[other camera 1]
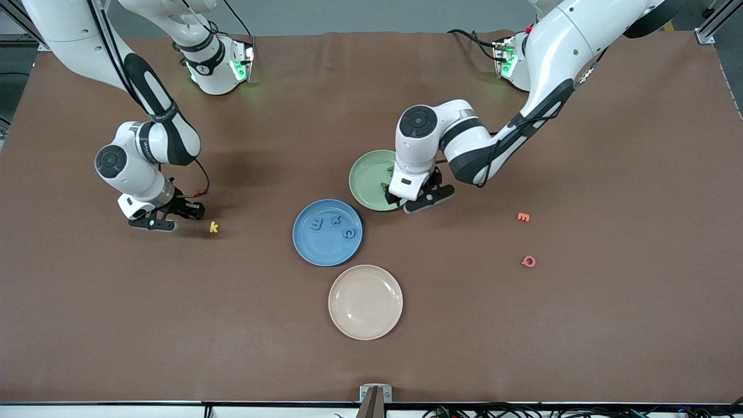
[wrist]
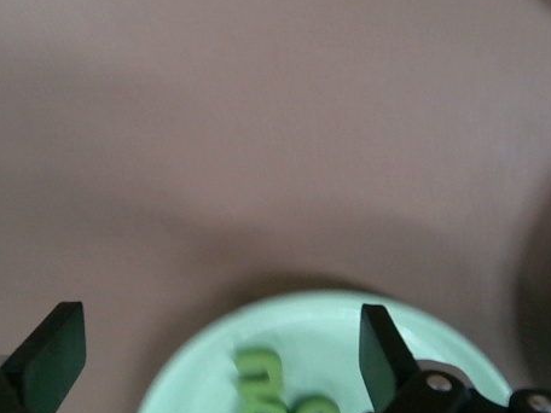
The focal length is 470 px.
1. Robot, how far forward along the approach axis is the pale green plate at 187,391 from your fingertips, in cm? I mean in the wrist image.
Close to 6.9 cm.
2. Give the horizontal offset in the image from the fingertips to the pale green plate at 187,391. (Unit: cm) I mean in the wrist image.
2.2 cm left, roughly.
